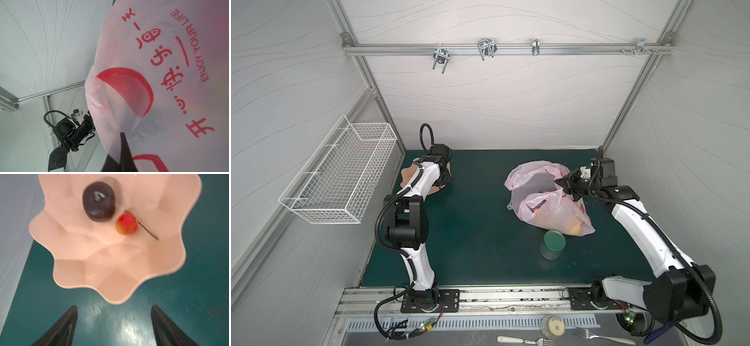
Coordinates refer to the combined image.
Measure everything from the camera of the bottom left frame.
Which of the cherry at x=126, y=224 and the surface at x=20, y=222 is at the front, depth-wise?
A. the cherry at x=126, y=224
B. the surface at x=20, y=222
A.
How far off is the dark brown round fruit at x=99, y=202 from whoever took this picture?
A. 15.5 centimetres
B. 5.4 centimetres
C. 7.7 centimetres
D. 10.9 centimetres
A.
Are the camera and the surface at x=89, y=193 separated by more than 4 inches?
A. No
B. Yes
B.
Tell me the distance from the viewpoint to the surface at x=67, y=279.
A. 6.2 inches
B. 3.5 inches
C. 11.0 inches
A.
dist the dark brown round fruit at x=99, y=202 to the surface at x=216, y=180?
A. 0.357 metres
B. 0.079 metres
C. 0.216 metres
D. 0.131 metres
C.
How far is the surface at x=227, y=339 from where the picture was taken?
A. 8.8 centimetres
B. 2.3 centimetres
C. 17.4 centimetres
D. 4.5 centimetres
C.
